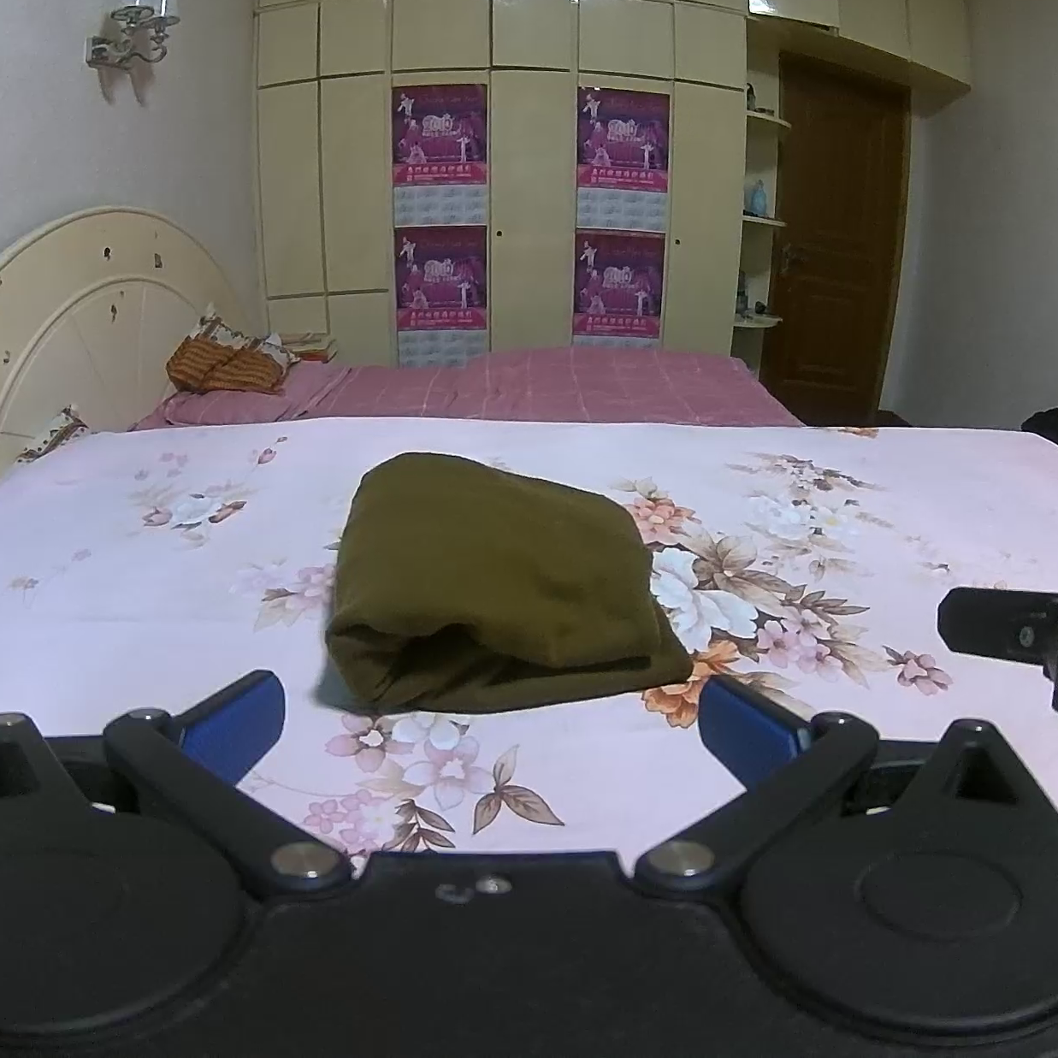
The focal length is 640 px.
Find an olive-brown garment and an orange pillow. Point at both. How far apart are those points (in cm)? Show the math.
Olive-brown garment: at (502, 584), depth ≈ 39.1 cm
Orange pillow: at (224, 366), depth ≈ 175.5 cm
Offset in the image plane ≈ 97.4 cm
Depth offset = 175.5 − 39.1 = 136.4 cm
Straight-line distance = √(offset in the image plane² + depth offset²) = √(97.4² + 136.4²) = 167.6 cm
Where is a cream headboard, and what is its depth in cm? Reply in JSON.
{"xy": [66, 332], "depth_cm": 113.9}
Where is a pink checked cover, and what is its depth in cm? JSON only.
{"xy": [553, 387], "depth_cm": 178.5}
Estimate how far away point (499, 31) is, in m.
1.881
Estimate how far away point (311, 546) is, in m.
0.544
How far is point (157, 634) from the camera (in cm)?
41.9
